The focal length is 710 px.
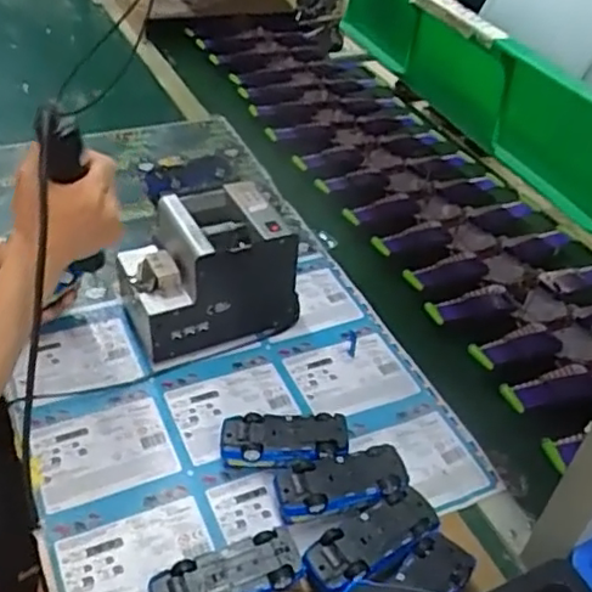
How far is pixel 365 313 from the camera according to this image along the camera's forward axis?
3.097 feet

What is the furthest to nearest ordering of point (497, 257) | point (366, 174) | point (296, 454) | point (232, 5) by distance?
1. point (232, 5)
2. point (366, 174)
3. point (497, 257)
4. point (296, 454)

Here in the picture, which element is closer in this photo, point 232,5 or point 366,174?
point 366,174

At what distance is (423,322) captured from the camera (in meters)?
0.931

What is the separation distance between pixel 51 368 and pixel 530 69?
60.4cm

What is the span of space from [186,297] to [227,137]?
0.517m

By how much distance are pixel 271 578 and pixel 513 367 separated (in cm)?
41.7

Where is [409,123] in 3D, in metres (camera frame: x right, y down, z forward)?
(0.216, -0.329, 1.361)

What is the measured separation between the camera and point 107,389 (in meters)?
0.801

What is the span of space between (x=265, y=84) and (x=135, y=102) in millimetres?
253

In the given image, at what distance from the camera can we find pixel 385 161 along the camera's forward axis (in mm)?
1249

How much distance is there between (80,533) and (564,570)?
43.5cm

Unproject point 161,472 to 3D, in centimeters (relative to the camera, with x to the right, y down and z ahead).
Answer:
(-13.8, 18.0, 72.5)

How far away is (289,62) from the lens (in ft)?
4.937

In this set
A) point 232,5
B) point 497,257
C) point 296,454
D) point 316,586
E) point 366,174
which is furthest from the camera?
point 232,5

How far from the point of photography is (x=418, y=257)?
3.328 ft

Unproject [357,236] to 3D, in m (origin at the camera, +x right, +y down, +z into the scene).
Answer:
(0.094, -0.090, 1.071)

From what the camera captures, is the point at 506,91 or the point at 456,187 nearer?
the point at 506,91

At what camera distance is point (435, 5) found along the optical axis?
53.7 cm

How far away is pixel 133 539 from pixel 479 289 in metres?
0.567

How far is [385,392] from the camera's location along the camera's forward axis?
0.834 meters

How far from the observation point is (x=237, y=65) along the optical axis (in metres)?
1.522

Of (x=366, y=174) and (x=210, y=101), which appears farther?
(x=210, y=101)
